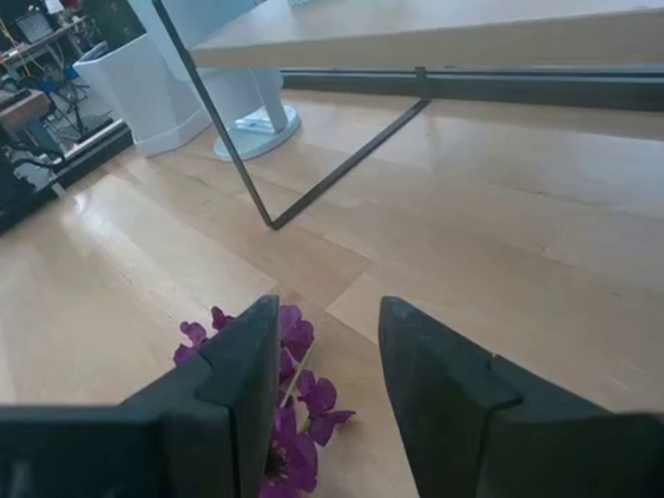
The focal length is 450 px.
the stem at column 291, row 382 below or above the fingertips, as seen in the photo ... below
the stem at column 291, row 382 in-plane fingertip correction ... left 0.8 centimetres and down 8.1 centimetres
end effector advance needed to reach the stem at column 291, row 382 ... 8.3 centimetres
